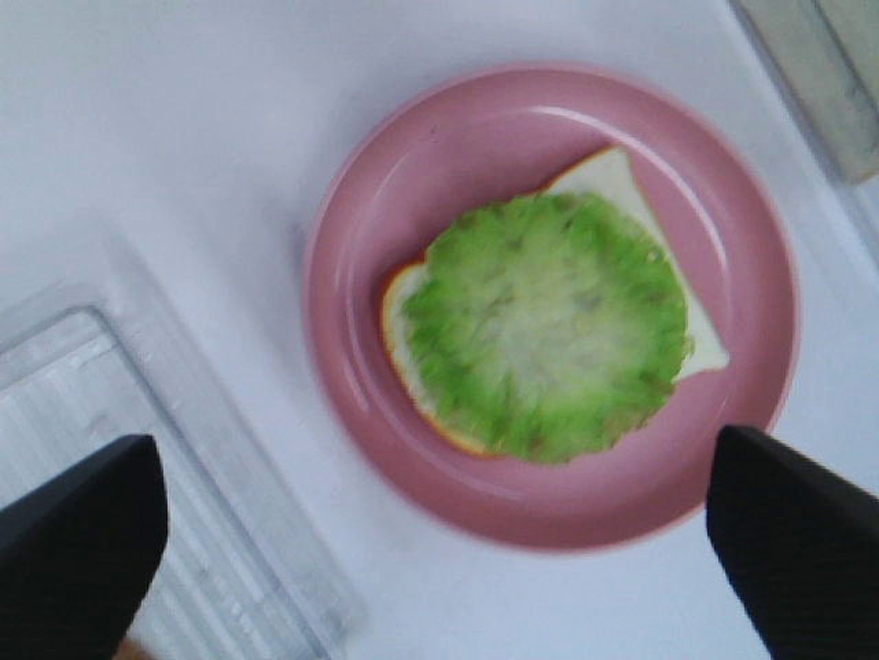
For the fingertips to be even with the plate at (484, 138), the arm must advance 0.20 m.
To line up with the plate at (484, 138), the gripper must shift right.
